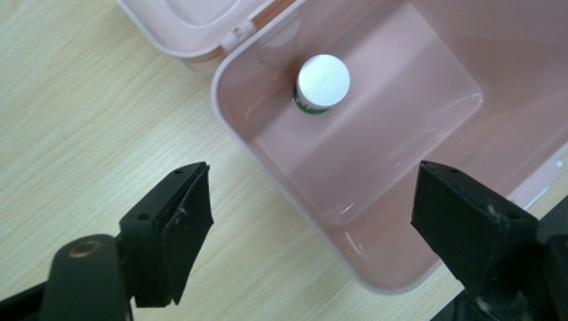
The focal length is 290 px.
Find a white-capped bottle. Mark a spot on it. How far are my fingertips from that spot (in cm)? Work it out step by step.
Where the fingertips would meet: pixel (308, 179), depth ≈ 11.4 cm
White-capped bottle: pixel (323, 82), depth ≈ 22.3 cm
Ahead = object depth − fingertip depth = 22.3 − 11.4 = 10.9 cm
Right of the fingertips ≈ 2.1 cm
Down from the fingertips ≈ -6.8 cm
Total distance = √(ahead² + right² + down²) = √(10.9² + 2.1² + (-6.8)²) = 13.0 cm
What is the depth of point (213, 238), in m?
0.276
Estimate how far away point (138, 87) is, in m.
0.269
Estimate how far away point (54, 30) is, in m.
0.263
